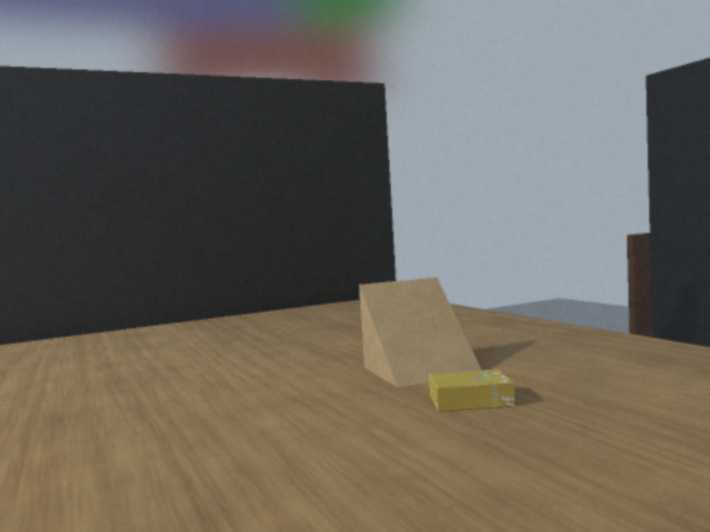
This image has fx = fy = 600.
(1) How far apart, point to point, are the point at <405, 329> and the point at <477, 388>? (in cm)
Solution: 12.2
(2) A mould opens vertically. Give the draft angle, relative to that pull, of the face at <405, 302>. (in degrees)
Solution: 44
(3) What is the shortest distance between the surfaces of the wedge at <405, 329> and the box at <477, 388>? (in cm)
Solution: 3.7
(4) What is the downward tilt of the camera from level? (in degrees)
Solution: 4
